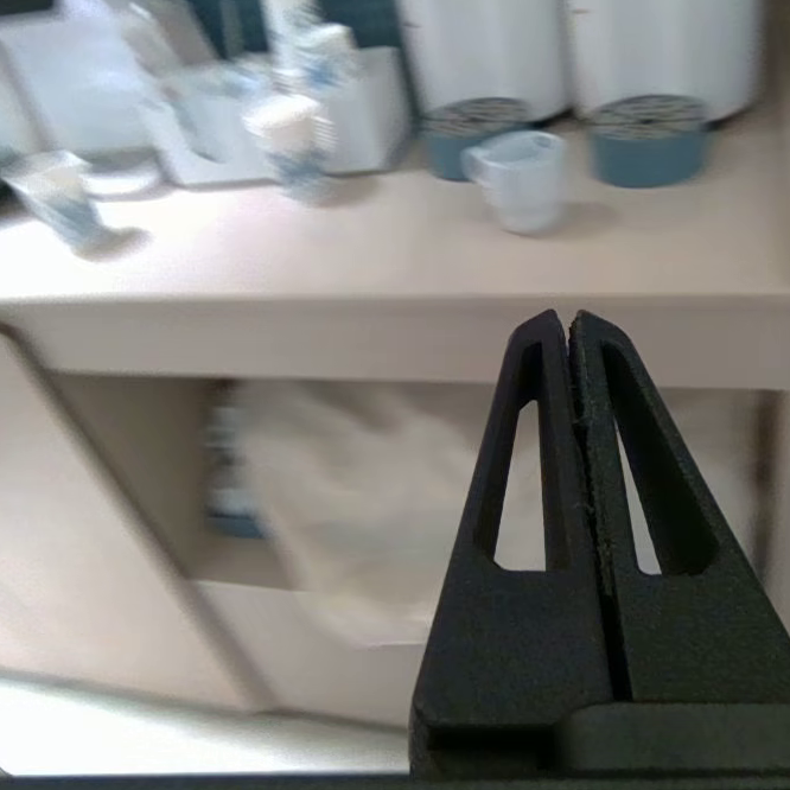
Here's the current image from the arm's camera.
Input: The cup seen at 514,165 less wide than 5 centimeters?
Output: No
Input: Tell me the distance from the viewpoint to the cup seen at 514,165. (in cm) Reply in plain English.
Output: Roughly 68.2 centimeters from the viewpoint.
